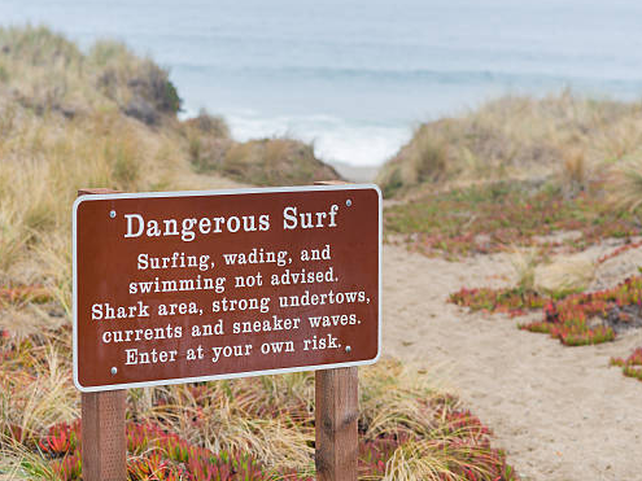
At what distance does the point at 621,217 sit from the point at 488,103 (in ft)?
44.0

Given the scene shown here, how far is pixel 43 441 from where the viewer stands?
412cm

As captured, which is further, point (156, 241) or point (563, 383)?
point (563, 383)

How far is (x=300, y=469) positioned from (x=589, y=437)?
6.93ft

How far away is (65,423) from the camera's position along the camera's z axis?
4.29 meters

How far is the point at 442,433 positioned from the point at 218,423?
1343 millimetres

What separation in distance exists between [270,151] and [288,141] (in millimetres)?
841

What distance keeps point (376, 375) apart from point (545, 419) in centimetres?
125

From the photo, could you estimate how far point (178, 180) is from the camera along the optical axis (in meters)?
11.3

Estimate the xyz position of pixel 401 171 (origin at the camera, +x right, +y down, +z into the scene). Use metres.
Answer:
(1.93, -1.65, 19.36)

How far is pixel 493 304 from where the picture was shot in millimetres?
8859

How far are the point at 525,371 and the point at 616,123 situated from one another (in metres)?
15.9

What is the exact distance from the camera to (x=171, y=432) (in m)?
4.41

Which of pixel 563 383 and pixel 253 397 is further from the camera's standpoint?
pixel 563 383

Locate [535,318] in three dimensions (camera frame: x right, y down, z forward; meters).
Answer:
(2.21, 0.80, 8.29)

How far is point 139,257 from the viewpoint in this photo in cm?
269

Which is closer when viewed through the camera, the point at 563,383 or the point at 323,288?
the point at 323,288

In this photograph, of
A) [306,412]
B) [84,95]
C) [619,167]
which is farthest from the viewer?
[84,95]

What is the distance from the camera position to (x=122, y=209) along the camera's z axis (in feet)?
8.74

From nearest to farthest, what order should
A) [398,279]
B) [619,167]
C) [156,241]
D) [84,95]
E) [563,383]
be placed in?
1. [156,241]
2. [563,383]
3. [398,279]
4. [619,167]
5. [84,95]

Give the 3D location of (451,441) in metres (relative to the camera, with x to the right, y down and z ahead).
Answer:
(0.78, 1.19, 4.79)

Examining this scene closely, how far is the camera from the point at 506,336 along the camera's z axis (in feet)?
25.7

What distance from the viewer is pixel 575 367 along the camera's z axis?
6730 millimetres
